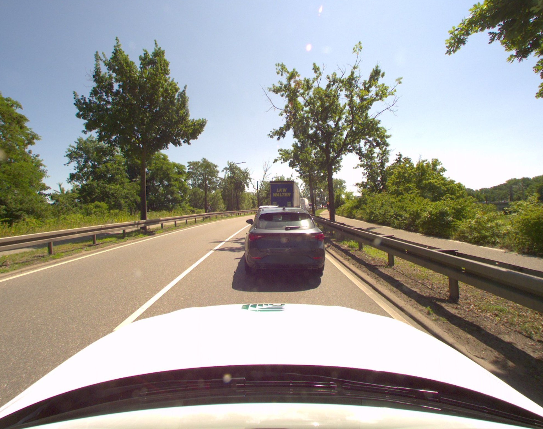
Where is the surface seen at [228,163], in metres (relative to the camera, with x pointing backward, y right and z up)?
(-38.51, -6.32, 7.44)

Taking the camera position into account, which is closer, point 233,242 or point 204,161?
point 233,242

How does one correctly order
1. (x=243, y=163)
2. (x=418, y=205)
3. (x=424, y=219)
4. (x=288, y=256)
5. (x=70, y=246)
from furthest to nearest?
(x=243, y=163), (x=418, y=205), (x=424, y=219), (x=70, y=246), (x=288, y=256)

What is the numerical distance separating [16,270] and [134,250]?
3.30 metres

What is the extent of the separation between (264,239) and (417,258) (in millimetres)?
2561

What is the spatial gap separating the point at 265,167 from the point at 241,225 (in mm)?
32358

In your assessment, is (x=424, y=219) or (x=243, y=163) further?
(x=243, y=163)

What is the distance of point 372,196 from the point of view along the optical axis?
2199 centimetres

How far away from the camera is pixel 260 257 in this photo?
492cm

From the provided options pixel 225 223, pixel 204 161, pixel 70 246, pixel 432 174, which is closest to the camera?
pixel 70 246

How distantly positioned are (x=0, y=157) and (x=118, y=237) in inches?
746

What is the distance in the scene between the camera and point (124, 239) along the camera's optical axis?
439 inches

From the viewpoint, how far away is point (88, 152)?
2991 centimetres

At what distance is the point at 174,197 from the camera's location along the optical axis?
41.3m

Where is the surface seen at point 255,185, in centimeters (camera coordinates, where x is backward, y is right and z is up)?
(-5051, -316, 544)

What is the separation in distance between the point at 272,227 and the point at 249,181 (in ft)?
118

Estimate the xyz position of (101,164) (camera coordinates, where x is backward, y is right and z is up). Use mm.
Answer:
(-31414, -20740, 6050)

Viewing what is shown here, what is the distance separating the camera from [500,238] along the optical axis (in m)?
7.76

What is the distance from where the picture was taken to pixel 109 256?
8011 mm

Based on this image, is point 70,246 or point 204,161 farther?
point 204,161

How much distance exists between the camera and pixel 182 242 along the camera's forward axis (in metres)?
10.7

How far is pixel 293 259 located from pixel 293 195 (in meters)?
23.3

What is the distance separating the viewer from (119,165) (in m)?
32.1
